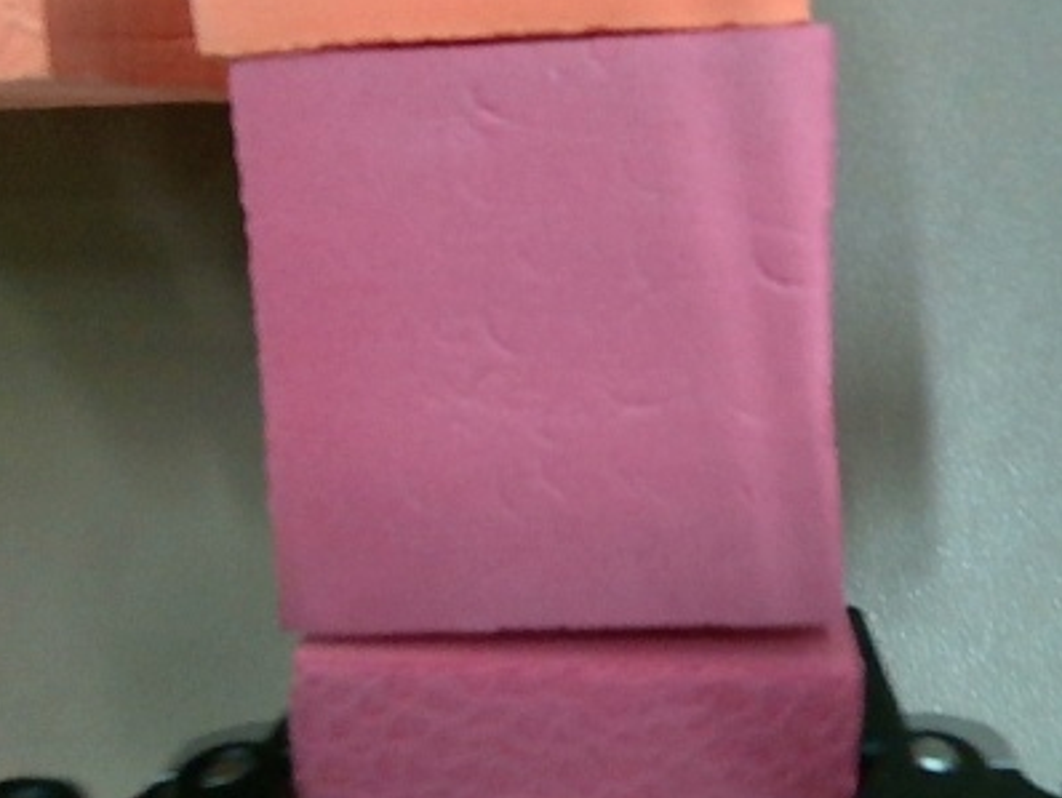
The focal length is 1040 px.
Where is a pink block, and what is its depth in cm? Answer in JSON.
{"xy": [543, 260], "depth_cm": 9.8}
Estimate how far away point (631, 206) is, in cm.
9.7
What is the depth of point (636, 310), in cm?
9.8
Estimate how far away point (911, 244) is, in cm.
15.8
